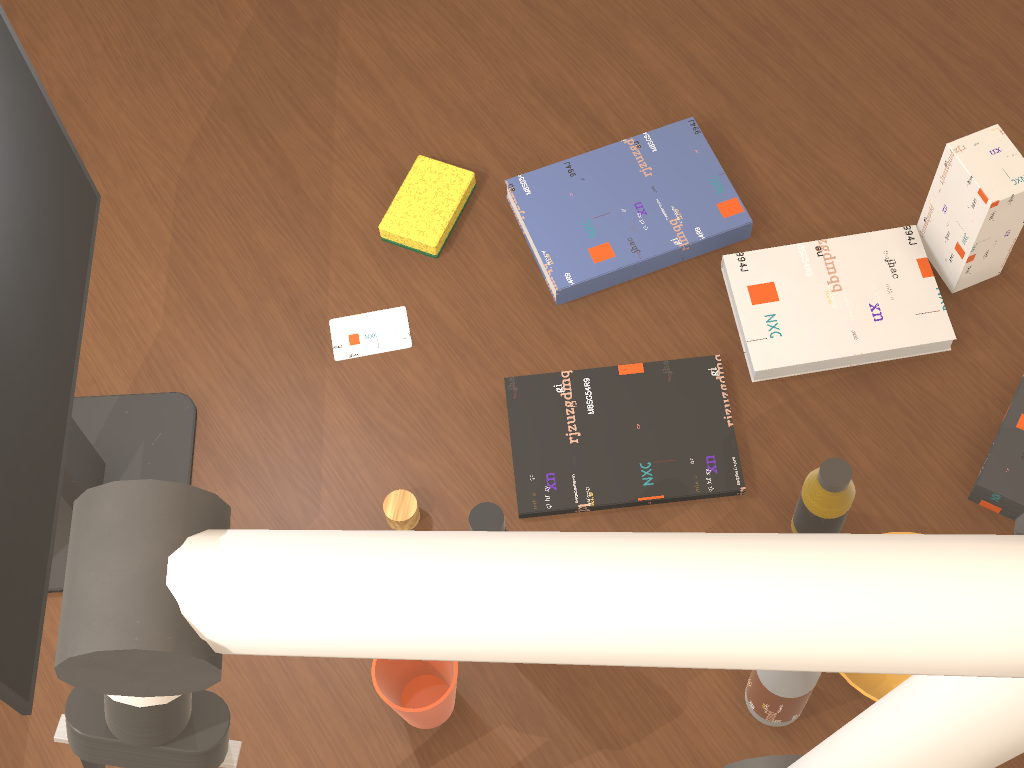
Query: How far is the bottle located at (825, 499) from me, looking through this camera?
Result: Approximately 1.30 m.
Query: What's the range from the camera to the book located at (622, 437)?
Result: Approximately 1.44 m.
Query: Is it the cup located at (417, 689) or the spot at pixel (361, 153) that's farther from the camera?
Result: The spot at pixel (361, 153).
Query: What depth does the camera see the spot at pixel (196, 731) at?
Result: Approximately 0.89 m.
Query: Tell me if the spot at pixel (850, 355) is beyond 0.72 m from the camera. Answer yes or no.
Result: Yes.
